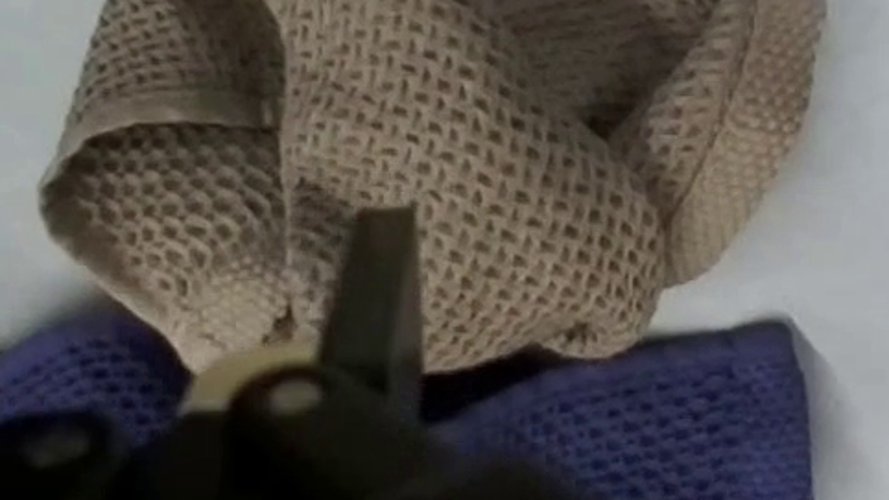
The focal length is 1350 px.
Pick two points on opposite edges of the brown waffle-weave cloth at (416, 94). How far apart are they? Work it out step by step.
Real size: about 15.6 cm
Edges: (81, 74), (801, 119)
Size in pixels = sqrt((801 - 81)^2 + (119 - 74)^2) = 721 px
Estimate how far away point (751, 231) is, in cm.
32.9
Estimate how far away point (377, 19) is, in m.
0.26
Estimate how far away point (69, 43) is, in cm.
35.6
